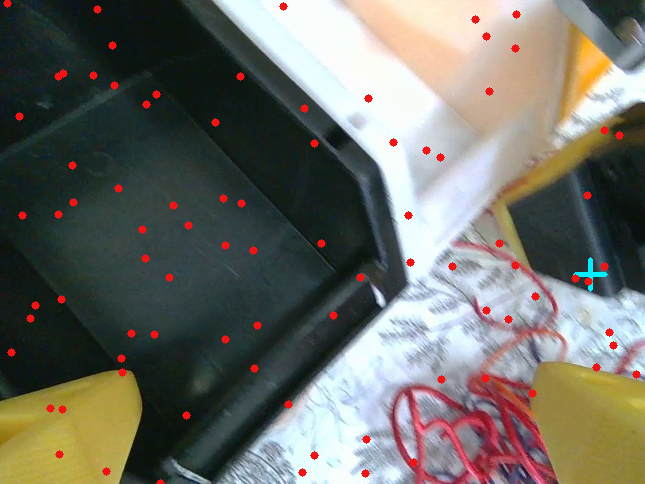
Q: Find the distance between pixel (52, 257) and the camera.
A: about 6.7 in
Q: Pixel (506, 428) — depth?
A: about 7.2 in
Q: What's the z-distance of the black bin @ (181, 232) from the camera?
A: about 7.2 in
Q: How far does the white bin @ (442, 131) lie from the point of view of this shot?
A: about 8.9 in
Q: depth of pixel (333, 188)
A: about 5.4 in
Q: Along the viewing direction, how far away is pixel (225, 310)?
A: about 7.0 in
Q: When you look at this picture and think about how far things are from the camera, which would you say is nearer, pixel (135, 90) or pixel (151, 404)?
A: pixel (151, 404)
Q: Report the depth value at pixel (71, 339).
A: about 6.1 in
